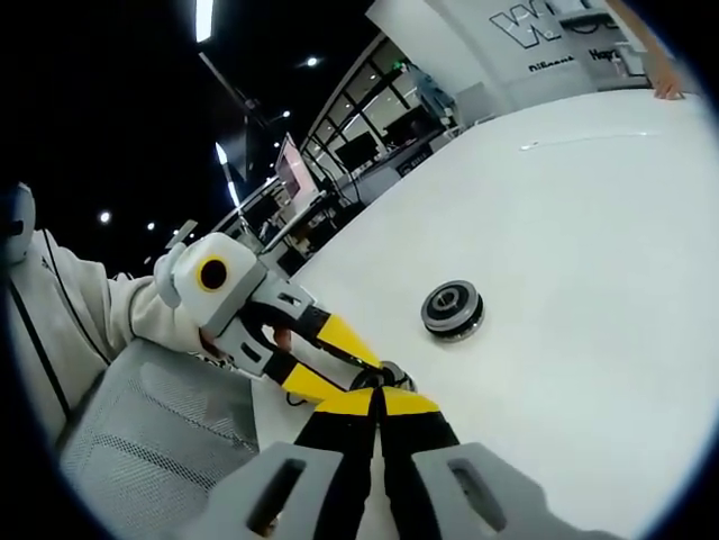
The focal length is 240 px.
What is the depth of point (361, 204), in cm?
258.9
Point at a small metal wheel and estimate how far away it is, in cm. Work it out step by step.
Location: (453, 309)
Edge pixels: (426, 329), (479, 294)
Size in the image = √((479 − 426)² + (329 − 294)²) = 64 px
Real size ≈ 4.0 cm
Depth = focal length × real size / size in the image = 240 × 4.0 / 64 = 15.0 cm
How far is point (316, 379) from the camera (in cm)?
13.3
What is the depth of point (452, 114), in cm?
190.4
